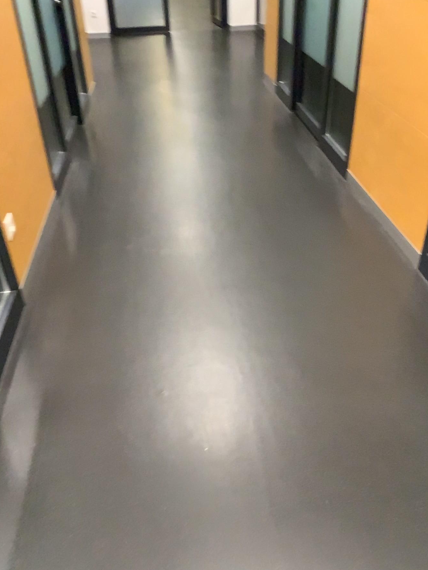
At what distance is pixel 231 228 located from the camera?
2812 mm

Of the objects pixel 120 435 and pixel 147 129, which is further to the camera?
pixel 147 129

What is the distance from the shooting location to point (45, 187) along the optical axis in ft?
8.83

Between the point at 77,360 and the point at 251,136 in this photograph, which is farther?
the point at 251,136

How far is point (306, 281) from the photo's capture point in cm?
239

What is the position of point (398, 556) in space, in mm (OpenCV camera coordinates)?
(470, 692, 1311)

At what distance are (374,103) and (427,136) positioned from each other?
0.59 metres

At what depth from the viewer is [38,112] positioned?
260 centimetres

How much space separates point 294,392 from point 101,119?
329 cm

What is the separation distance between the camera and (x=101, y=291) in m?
2.36

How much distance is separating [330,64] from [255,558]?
11.2 feet

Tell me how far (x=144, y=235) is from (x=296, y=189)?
1035mm

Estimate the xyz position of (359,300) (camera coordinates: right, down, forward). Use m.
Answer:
(0.63, 0.07, 2.23)

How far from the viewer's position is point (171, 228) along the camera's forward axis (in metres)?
2.82

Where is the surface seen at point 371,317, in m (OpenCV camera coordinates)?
(0.66, 0.14, 2.13)

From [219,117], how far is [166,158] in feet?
3.36

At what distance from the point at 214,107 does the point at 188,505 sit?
3.88 metres

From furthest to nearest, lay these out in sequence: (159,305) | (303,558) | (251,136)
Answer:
(251,136) > (159,305) > (303,558)

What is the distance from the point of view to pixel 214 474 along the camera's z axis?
5.02 feet

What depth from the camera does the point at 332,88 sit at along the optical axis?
3640 millimetres

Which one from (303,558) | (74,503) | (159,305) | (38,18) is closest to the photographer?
(303,558)

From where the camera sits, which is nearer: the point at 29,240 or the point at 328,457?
the point at 328,457

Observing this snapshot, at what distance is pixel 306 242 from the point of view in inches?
105
